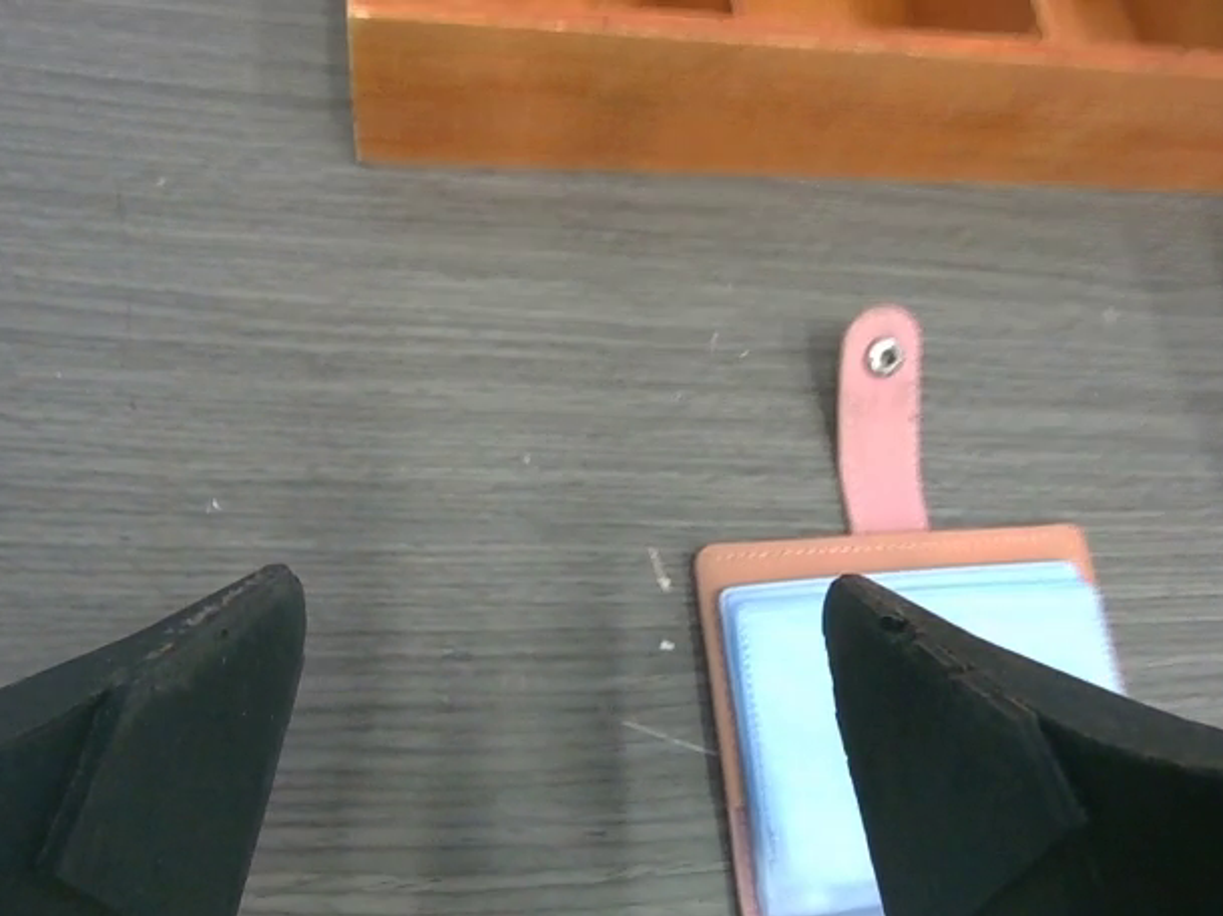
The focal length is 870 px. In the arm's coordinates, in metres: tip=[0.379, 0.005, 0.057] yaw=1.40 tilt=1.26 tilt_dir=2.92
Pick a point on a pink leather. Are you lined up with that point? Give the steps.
Pink leather: at (876, 400)
Where the gripper would land if it went straight down: (533, 645)
Offset right in the picture: about 0.084 m
Offset up in the picture: about 0.062 m
Picture right, in the arm's axes = (cos(yaw), sin(yaw)) = (cos(1.40), sin(1.40)) = (0.170, 0.985)
Picture up, in the arm's axes = (-sin(yaw), cos(yaw)) = (-0.985, 0.170)
Move = offset right * picture right + offset up * picture up = 0.084 * (0.170, 0.985) + 0.062 * (-0.985, 0.170) = (-0.047, 0.093) m
Target = tip + move = (0.379, 0.005) + (-0.047, 0.093) = (0.332, 0.098) m
Distance to move = sqrt((-0.047)^2 + 0.093^2) = 0.104 m
Lined up (within 0.02 m)? 0.104 >= 0.02, so no
